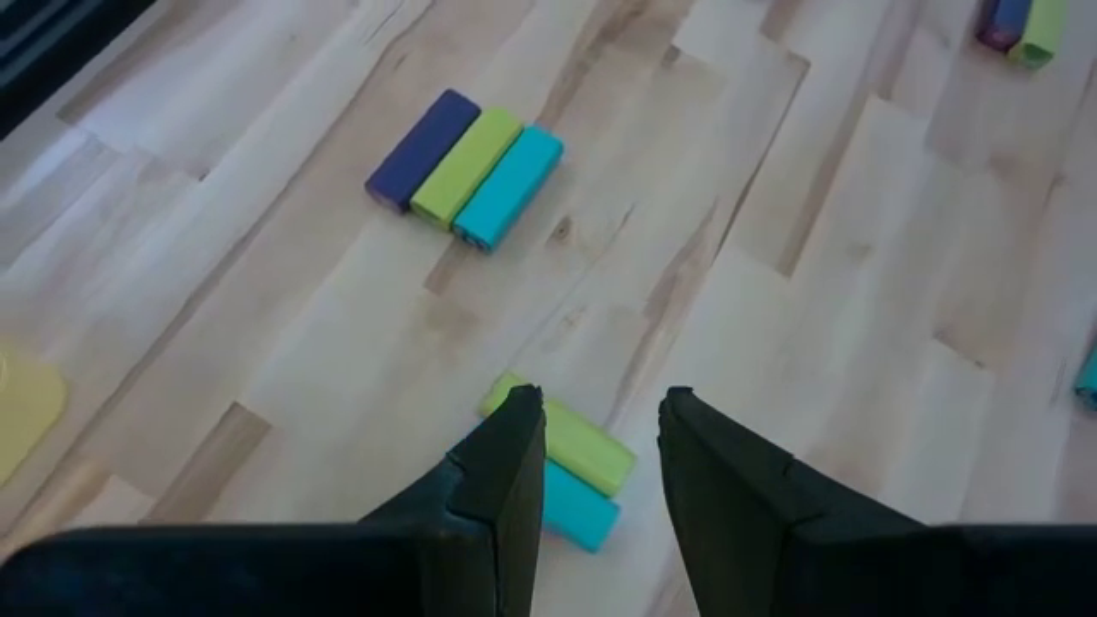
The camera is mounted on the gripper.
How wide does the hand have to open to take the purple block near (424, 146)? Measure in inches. around 1.0in
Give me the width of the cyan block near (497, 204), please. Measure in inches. around 1.0in
